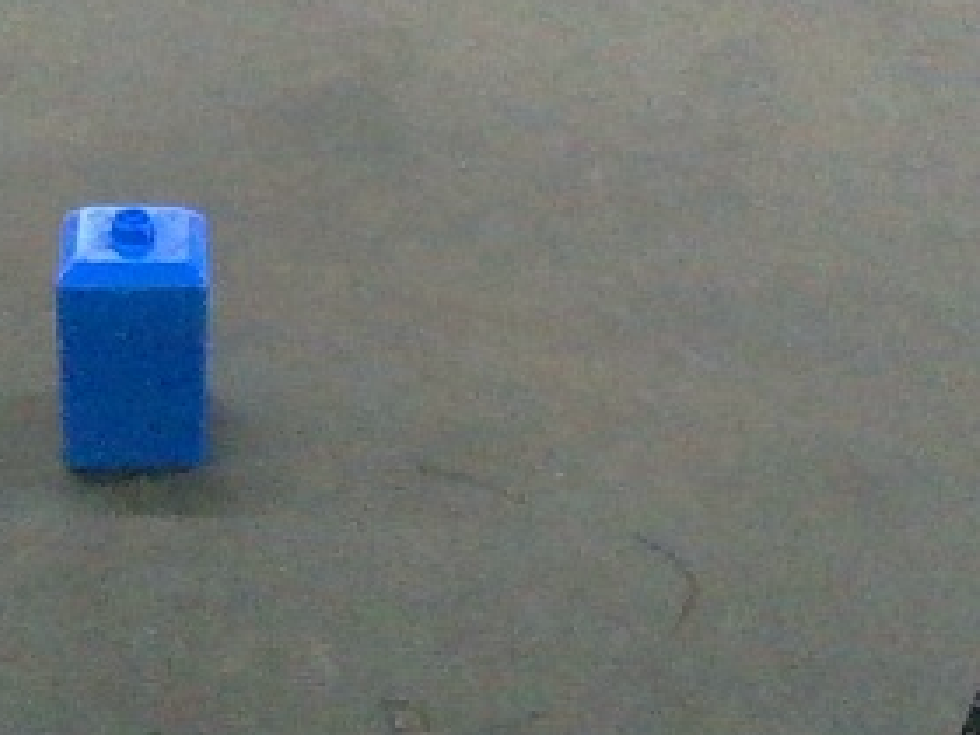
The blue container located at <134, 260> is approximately 4 cm in width.
